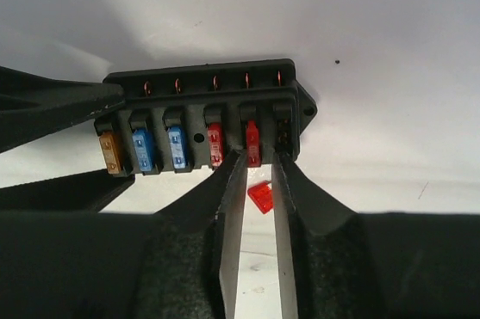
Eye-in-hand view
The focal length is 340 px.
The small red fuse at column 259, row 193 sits 2.3 in from the gripper's fingertips.
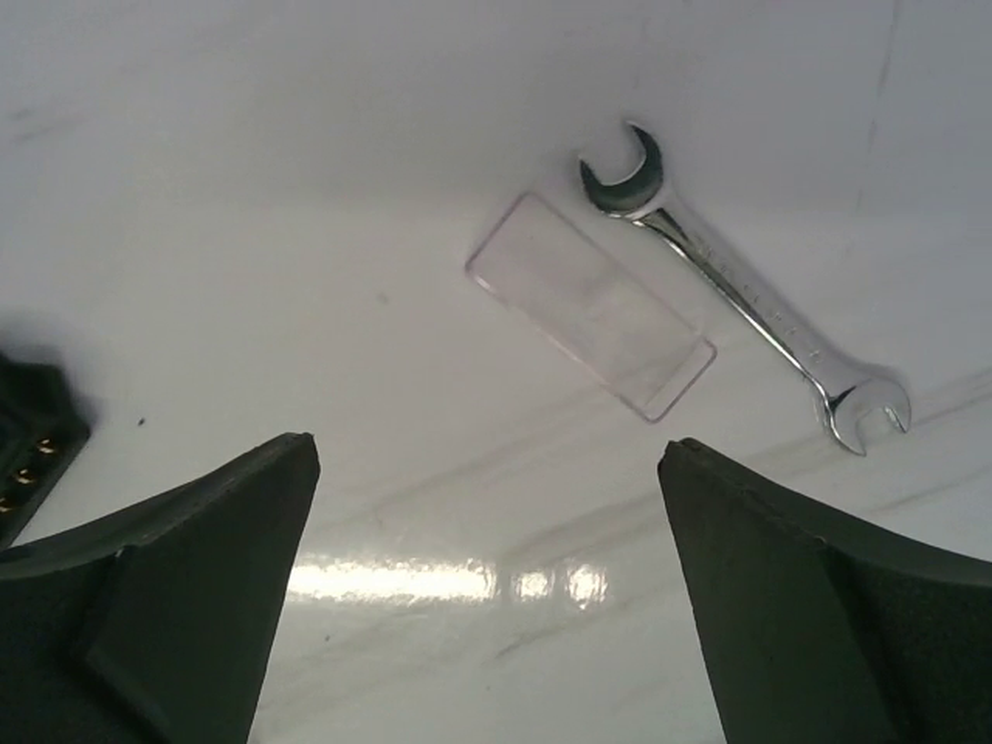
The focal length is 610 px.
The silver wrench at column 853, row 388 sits 6.9 in from the gripper's fingertips.
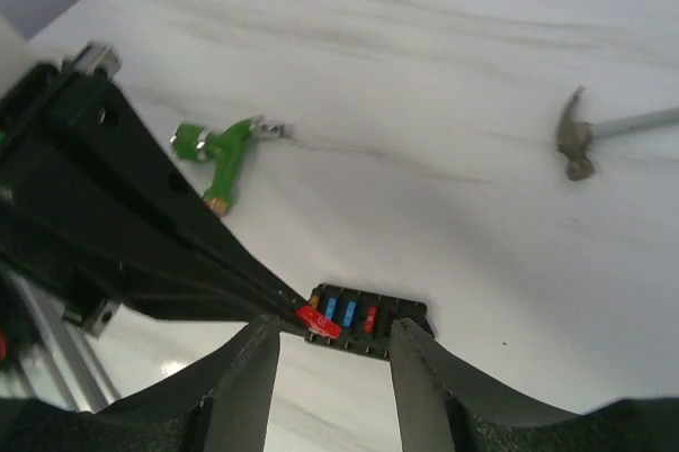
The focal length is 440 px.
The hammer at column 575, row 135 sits 12.7 in from the gripper's fingertips.
